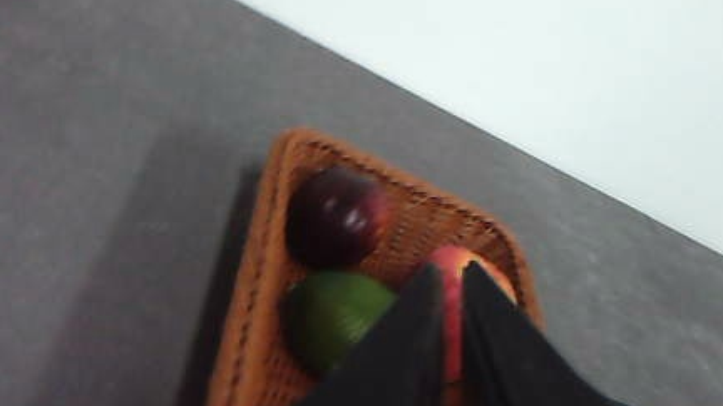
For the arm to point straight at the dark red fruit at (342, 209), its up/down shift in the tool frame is 14.6 cm down.
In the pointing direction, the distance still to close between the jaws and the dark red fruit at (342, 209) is 29.5 cm.
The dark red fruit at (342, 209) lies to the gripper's left.
